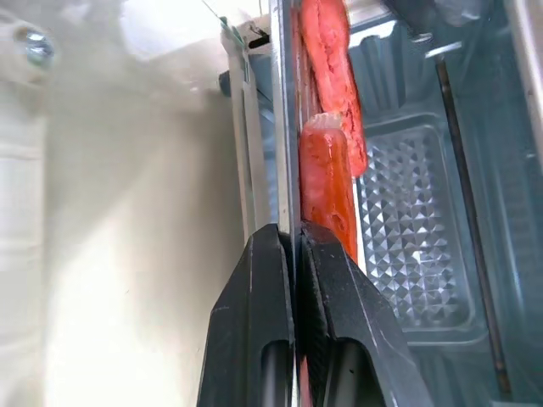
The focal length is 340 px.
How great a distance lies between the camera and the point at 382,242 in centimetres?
32.7

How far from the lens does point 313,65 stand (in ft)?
0.43

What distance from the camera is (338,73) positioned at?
13.2 centimetres

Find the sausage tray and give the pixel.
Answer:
(285, 128)

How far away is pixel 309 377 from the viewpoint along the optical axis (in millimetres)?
69

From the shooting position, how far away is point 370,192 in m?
0.34

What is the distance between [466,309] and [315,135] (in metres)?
0.27

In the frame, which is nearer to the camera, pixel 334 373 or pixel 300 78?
pixel 334 373

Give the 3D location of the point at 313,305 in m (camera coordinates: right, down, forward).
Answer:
(0.009, 0.020, 0.065)

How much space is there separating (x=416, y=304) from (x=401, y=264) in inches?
1.52

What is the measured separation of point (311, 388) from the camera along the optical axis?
6.7cm

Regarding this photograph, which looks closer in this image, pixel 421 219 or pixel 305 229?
pixel 305 229

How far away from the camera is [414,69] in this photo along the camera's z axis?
0.904 feet

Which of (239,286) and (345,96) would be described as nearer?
(239,286)

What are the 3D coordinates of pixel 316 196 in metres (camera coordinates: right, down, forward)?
(0.015, -0.002, 0.098)

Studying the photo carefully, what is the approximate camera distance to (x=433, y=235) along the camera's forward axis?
12.23 inches

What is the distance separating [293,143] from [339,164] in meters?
0.02

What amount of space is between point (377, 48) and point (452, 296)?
0.723ft
